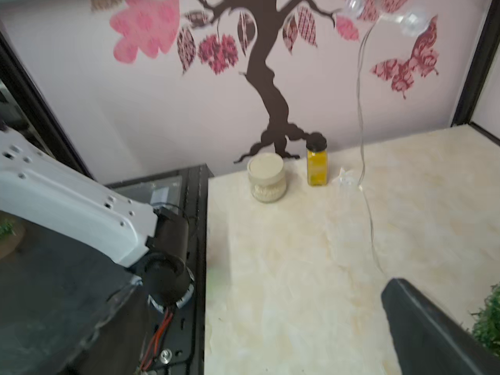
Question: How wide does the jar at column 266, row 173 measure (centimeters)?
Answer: roughly 8 centimeters

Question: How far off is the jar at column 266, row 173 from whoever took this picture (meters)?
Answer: roughly 0.56 meters

